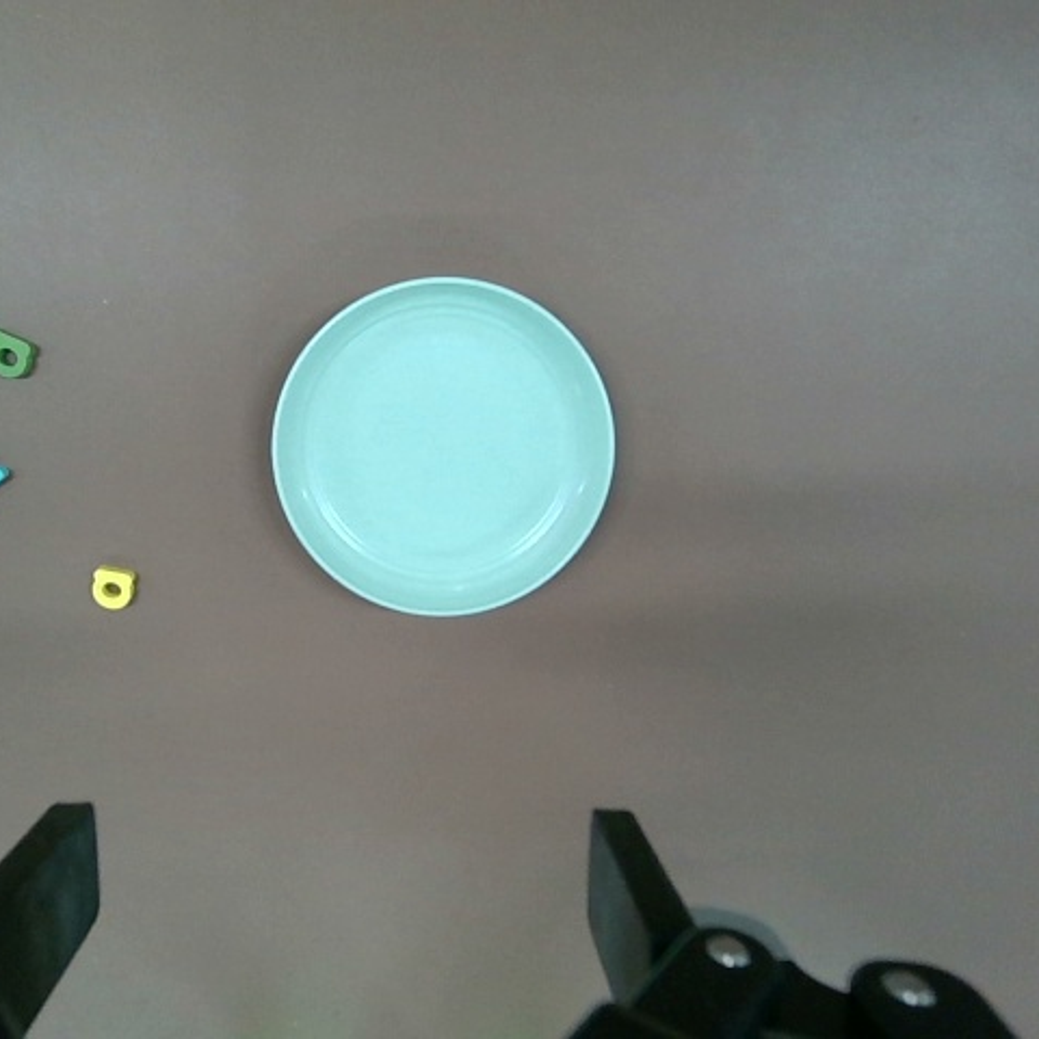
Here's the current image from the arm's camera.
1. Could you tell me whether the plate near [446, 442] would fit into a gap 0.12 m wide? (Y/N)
N
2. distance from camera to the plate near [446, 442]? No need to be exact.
That's 20 in.
